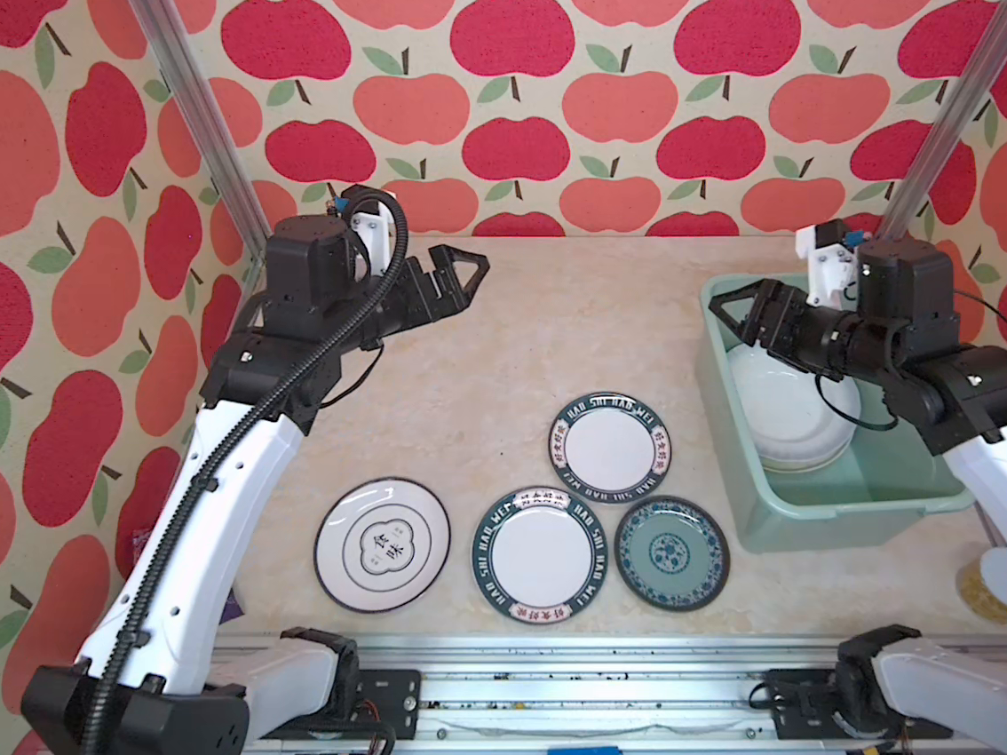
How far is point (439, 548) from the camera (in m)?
0.86
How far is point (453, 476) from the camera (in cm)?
94.2
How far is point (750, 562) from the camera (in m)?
0.85
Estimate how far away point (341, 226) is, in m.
0.54
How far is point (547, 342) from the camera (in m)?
1.09
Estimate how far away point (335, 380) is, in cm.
52.6
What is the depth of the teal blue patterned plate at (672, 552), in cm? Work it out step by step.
Edges: (614, 552), (729, 552)
Real size ≈ 15.1 cm
Size in pixels = 729 - 614 = 115 px
Focal length ≈ 650 px
Depth = focal length · real size / size in pixels = 650 · 15.1 / 115 = 85.3 cm
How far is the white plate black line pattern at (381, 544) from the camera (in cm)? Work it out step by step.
Edges: (339, 502), (423, 587)
Real size ≈ 16.5 cm
Size in pixels = √((423 - 339)² + (587 - 502)²) = 120 px
Depth = focal length · real size / size in pixels = 650 · 16.5 / 120 = 89.4 cm
